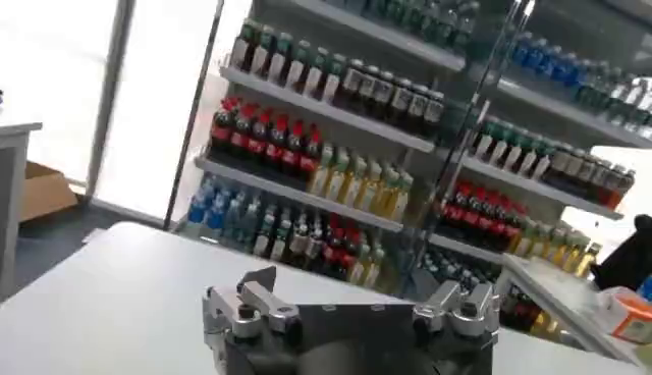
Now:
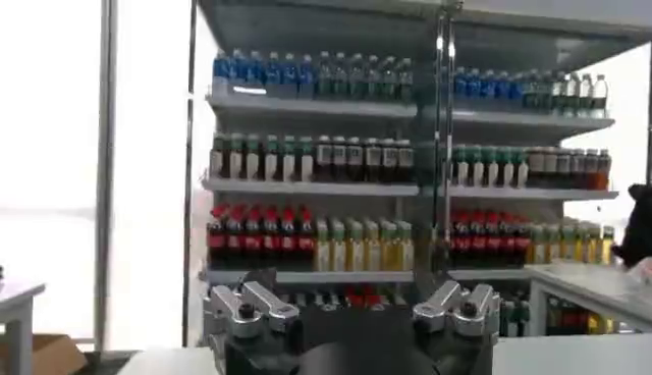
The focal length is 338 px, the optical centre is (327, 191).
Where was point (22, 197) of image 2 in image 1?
[33, 20]
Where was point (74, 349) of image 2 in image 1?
[67, 187]
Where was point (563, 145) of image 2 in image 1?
[594, 152]
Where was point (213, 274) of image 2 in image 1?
[209, 165]
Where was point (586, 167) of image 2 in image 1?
[606, 182]
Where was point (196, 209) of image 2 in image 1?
[207, 93]
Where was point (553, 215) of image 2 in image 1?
[551, 216]
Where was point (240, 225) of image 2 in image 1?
[248, 125]
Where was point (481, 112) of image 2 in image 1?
[529, 90]
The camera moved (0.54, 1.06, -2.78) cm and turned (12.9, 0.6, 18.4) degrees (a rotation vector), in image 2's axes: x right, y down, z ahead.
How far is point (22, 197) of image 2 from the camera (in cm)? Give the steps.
Match in image 1: (33, 20)
Lens distortion: small
With the camera's turn undone = (33, 20) rotated by (-12.9, -0.6, -18.4) degrees = (17, 199)
Parallax in x = 17 − 22 = -5 px, too small to triangulate
Depth by eye ≈ 179.8 cm
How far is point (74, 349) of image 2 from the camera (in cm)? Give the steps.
Match in image 1: (67, 187)
Lens distortion: small
With the camera's turn undone = (67, 187) rotated by (-12.9, -0.6, -18.4) degrees = (73, 352)
Parallax in y = 352 − 349 = 3 px, too small to triangulate
Depth by eye ≈ 169.1 cm
